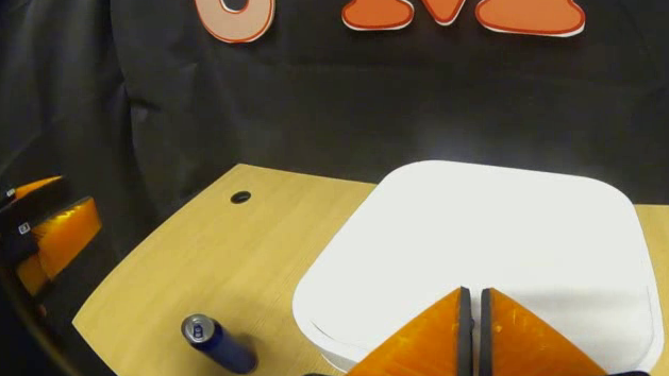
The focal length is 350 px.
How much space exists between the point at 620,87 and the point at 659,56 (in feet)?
0.282

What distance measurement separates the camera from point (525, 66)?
403 millimetres

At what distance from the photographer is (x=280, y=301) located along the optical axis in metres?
0.555

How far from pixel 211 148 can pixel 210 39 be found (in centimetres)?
31.8

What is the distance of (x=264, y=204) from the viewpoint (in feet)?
2.597

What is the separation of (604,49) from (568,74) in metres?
0.072

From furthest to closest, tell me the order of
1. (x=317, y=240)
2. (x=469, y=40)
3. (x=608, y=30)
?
(x=317, y=240)
(x=469, y=40)
(x=608, y=30)

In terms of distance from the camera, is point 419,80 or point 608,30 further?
point 419,80

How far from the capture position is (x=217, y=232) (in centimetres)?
75.7

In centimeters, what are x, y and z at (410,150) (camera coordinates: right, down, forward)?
(14.4, -8.2, 63.5)

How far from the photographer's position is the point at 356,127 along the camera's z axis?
65.8 cm

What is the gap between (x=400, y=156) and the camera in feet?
2.169

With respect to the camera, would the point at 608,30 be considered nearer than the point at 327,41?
Yes

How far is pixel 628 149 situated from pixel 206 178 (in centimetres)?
99.4

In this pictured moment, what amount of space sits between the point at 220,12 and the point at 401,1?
0.421 metres

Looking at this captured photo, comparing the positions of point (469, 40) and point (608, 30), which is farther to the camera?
point (469, 40)

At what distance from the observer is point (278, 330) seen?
50.2 cm

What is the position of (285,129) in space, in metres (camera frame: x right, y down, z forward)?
(-0.116, -0.143, 0.759)

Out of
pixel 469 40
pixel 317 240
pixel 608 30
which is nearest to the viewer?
pixel 608 30

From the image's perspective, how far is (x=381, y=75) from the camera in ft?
1.786

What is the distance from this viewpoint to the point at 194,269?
0.674 meters

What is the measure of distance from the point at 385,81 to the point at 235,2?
377mm

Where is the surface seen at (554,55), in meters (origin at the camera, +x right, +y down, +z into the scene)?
(0.296, -0.213, 0.367)
